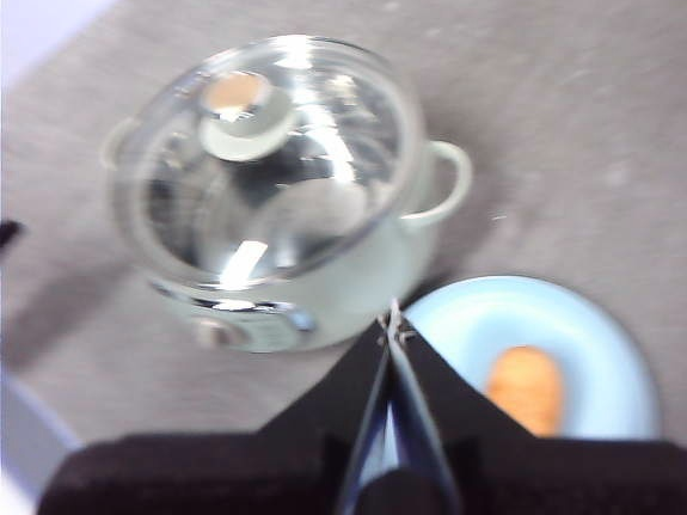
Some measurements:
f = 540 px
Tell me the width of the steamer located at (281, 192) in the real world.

23.1 cm

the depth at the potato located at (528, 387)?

35.6 cm

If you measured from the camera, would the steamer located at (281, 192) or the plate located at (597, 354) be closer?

the plate

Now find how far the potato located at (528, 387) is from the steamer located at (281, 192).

30.1 cm

